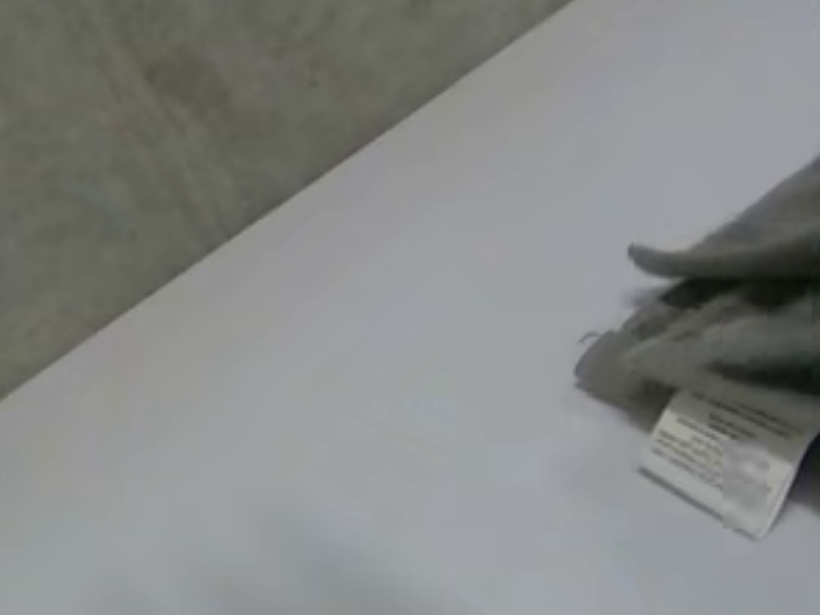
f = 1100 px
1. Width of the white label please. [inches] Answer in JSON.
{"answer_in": 1.5}
